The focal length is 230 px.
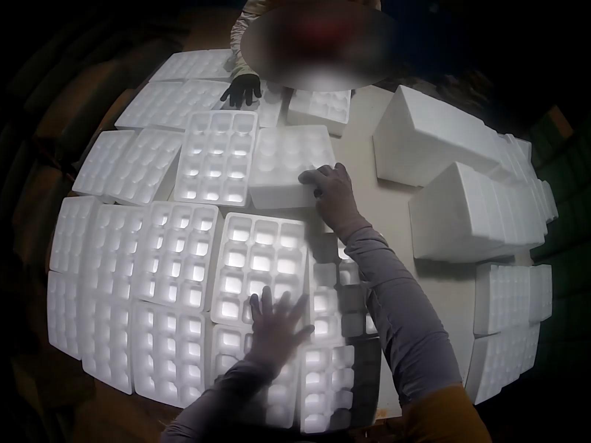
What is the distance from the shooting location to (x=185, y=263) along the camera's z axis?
441 millimetres

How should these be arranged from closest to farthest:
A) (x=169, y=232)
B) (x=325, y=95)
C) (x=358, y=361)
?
1. (x=358, y=361)
2. (x=169, y=232)
3. (x=325, y=95)

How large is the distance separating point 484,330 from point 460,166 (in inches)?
20.73

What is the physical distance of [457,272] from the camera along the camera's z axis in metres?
0.586

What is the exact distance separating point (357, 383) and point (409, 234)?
43.4cm

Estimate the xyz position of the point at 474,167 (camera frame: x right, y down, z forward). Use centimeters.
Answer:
(45.5, -14.0, 42.8)

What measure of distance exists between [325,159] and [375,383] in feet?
1.731

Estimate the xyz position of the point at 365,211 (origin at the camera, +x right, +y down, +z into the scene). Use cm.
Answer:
(20.2, -2.9, 63.5)

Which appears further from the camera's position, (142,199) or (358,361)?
(142,199)

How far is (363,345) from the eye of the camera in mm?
422

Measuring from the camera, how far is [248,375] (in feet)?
0.973

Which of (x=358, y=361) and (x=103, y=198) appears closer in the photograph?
(x=358, y=361)

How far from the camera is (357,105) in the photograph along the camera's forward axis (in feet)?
2.535

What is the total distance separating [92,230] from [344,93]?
869 millimetres

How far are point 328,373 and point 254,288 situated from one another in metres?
0.255

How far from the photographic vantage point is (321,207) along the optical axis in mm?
382

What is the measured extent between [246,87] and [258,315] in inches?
22.89

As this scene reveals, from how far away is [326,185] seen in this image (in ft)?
1.240

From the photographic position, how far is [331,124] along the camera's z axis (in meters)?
0.643

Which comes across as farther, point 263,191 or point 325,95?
point 325,95

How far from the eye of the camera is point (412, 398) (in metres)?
0.183

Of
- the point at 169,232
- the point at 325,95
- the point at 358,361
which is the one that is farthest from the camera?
the point at 325,95

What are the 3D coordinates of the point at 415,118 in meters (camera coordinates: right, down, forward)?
(0.283, -0.244, 0.440)
